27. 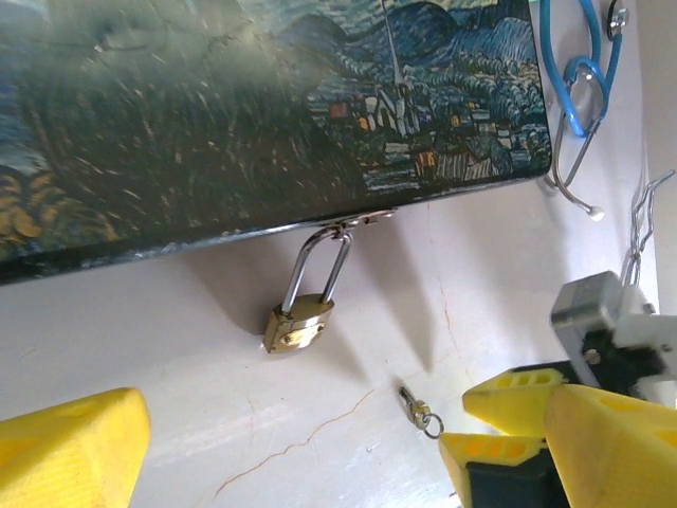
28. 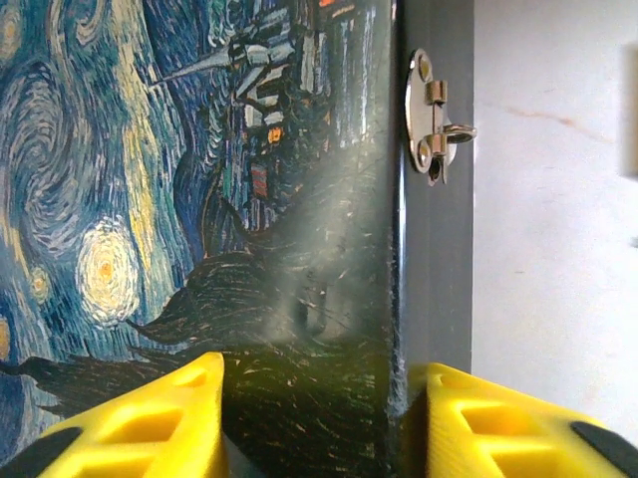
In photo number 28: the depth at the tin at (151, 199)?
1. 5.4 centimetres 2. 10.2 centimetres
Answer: 2
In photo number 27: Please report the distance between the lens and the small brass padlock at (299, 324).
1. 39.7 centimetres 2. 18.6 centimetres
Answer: 2
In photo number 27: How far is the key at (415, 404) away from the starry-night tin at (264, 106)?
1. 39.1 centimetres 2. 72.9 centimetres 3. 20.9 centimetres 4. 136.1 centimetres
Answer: 3
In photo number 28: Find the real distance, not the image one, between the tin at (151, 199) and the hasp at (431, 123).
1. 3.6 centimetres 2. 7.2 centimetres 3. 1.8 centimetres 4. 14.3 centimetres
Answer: 2
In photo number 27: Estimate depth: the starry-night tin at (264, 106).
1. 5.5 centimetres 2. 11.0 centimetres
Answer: 2
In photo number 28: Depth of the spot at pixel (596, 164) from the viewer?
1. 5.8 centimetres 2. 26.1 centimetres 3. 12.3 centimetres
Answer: 3
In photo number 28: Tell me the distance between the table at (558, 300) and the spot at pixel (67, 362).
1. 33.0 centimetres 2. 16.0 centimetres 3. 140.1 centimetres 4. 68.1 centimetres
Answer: 2
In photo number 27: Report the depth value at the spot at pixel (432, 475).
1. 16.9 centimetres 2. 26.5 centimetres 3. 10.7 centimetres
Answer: 2
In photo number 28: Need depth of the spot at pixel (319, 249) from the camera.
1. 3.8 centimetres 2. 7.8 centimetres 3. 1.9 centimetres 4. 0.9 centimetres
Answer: 2
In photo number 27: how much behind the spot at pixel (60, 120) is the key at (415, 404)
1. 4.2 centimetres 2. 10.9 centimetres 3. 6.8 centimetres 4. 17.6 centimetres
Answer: 4
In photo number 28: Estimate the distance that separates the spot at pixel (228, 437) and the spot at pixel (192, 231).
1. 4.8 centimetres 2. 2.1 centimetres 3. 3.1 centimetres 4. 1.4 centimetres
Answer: 1
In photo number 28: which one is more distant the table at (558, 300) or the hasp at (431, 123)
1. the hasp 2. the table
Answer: 2
